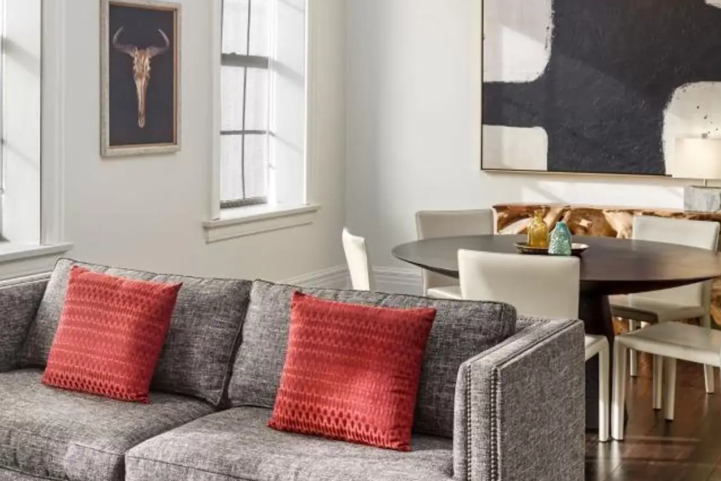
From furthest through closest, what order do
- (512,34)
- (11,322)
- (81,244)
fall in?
(512,34) > (81,244) > (11,322)

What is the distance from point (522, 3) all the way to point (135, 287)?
4.24 m

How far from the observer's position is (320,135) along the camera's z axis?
25.5 ft

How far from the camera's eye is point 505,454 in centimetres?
285

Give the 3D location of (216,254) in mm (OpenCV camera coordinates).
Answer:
(-798, 79, 6695)

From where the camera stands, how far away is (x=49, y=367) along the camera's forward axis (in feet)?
12.3

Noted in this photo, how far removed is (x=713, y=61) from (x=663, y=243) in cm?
135

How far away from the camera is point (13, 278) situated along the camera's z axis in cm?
517

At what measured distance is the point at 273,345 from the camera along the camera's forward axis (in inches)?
142

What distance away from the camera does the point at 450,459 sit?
3054 millimetres

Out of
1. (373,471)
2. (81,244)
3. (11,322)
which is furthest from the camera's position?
(81,244)

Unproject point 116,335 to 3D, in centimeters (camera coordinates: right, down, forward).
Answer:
(-75, 29, 368)

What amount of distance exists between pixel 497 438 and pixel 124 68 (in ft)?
11.8

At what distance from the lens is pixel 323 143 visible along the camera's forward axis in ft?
25.6

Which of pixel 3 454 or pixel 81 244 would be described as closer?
pixel 3 454

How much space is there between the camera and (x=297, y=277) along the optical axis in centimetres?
765

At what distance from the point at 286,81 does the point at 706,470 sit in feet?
12.6

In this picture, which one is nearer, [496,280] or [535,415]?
[535,415]

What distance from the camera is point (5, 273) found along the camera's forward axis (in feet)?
16.8

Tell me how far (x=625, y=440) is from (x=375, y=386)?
7.34ft

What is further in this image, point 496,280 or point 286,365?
point 496,280

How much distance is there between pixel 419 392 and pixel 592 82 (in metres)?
4.20

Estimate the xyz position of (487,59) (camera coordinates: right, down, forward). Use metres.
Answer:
(0.74, -1.06, 7.53)
